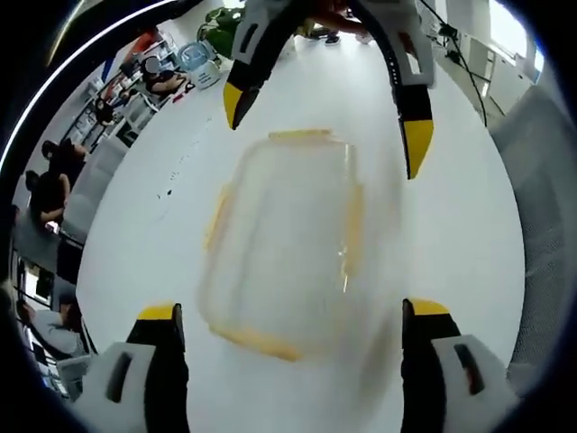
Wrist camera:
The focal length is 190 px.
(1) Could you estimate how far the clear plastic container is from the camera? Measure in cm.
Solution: Approximately 20.4 centimetres.
